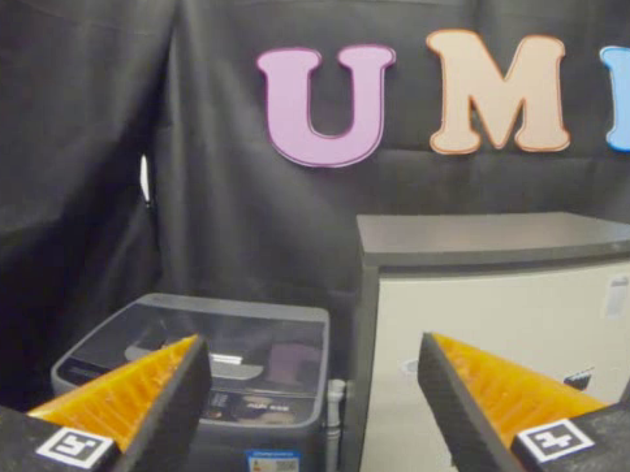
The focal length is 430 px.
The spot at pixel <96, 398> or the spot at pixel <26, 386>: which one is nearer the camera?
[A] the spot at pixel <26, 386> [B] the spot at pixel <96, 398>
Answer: [B]
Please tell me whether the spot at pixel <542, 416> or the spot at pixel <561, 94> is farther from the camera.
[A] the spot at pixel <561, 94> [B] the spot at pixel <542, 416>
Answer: [A]
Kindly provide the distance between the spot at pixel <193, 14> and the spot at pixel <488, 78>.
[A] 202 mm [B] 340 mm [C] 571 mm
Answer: [C]
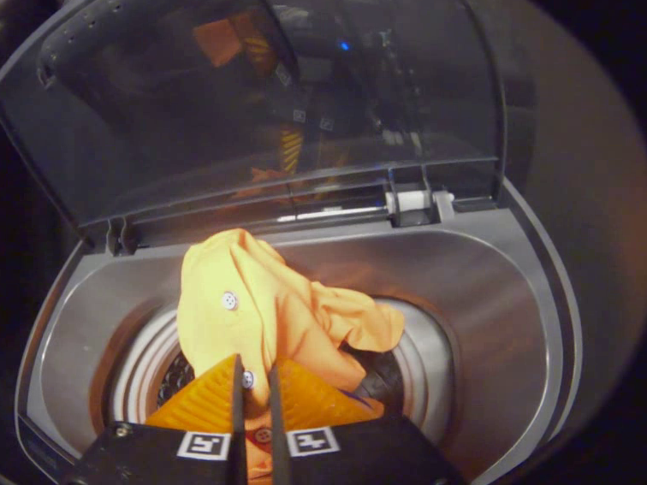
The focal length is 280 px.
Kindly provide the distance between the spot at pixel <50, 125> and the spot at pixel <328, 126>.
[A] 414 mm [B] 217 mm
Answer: [B]
